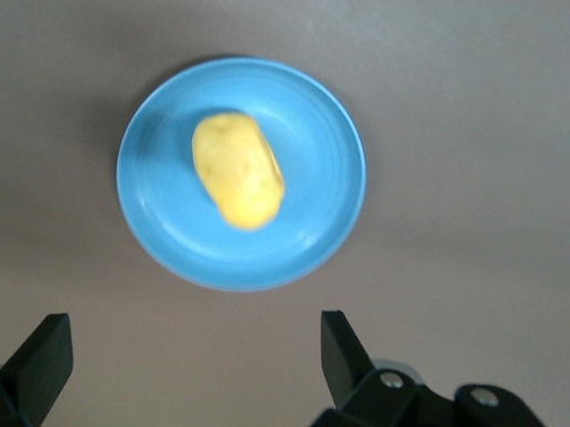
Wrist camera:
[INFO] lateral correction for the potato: Right by 0.02 m
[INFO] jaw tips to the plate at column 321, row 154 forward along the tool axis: 0.18 m
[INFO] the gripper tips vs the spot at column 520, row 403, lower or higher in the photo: Higher
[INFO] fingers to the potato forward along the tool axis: 0.14 m
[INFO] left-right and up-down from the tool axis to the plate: Right by 0.09 m, up by 0.05 m
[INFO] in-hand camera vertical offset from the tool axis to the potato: Up by 0.04 m
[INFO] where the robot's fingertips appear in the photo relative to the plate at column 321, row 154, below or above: Below
